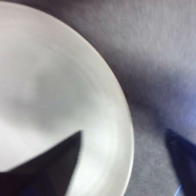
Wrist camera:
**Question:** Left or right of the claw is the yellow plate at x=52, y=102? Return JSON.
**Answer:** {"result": "left"}

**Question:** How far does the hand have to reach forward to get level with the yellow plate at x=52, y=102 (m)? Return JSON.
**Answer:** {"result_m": 0.026}

